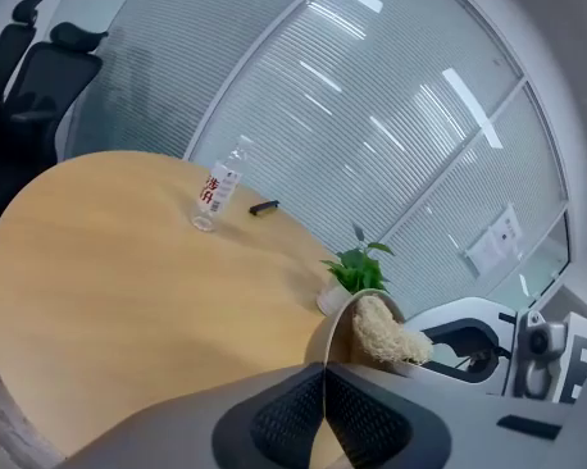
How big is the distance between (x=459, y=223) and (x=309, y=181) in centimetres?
89.9

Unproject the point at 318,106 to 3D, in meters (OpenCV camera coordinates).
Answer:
(0.100, -0.594, 0.833)

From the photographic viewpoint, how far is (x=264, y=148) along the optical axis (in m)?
0.915

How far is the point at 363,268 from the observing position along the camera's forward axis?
40.1cm

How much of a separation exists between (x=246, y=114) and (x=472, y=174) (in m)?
1.218

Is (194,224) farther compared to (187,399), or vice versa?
(194,224)

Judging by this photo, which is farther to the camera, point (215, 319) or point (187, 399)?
point (215, 319)

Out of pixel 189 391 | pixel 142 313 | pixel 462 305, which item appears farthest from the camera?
pixel 142 313

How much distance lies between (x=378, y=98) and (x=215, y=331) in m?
1.074

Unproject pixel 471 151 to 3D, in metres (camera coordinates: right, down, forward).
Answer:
(0.935, -0.498, 0.779)

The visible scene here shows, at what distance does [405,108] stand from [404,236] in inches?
26.13

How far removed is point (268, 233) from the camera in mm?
640

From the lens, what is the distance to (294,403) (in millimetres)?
66

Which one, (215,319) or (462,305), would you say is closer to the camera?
(462,305)

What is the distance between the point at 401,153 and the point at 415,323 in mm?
972

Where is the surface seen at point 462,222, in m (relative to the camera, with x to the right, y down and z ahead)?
(0.975, -0.108, 0.893)

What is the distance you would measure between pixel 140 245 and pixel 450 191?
127.5cm

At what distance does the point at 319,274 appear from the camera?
0.616 meters

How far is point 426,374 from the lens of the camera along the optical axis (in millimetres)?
94

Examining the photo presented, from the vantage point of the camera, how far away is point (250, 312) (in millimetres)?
332

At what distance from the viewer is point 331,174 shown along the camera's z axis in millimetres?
919

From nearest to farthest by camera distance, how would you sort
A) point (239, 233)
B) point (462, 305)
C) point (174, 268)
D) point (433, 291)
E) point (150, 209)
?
point (462, 305)
point (174, 268)
point (150, 209)
point (239, 233)
point (433, 291)

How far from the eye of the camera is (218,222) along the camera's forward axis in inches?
20.47
